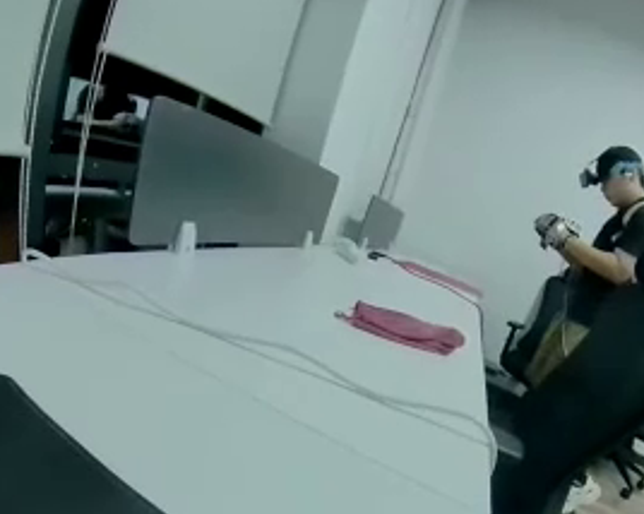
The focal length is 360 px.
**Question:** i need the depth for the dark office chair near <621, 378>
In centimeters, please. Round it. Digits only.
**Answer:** 54

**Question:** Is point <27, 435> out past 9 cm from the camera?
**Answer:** yes

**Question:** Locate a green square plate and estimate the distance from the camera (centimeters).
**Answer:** not in view

